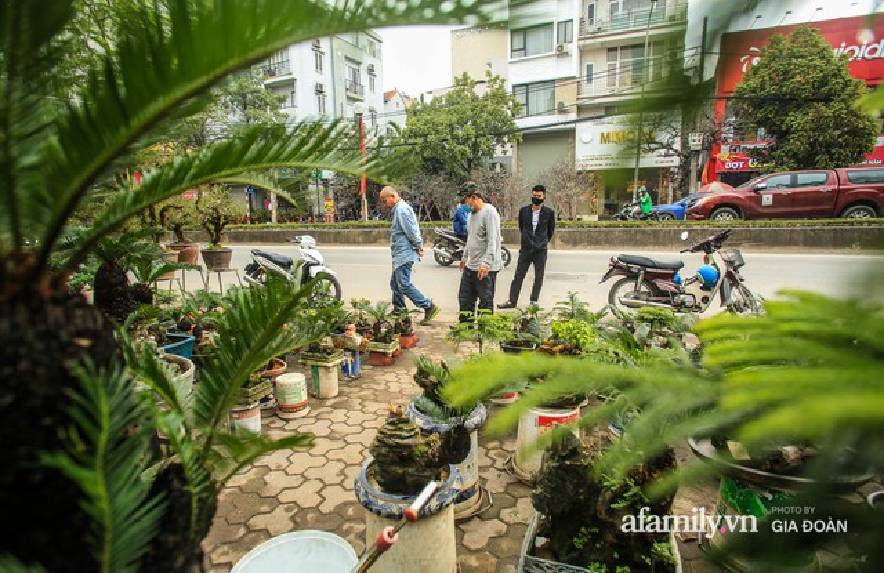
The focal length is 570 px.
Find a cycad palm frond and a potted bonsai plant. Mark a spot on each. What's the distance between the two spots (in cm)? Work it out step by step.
Cycad palm frond: pixel (252, 343), depth: about 213.3 cm
Potted bonsai plant: pixel (450, 430), depth: about 319.9 cm
Difference across the image: about 97.1 cm
Depth difference = 319.9 - 213.3 = 106.6 cm
Total distance = sqrt(difference across the image^2 + depth difference^2) = sqrt(97.1^2 + 106.6^2) = 144.2 cm
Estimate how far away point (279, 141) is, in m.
1.928
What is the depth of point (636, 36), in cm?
145.8
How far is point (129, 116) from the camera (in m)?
1.648
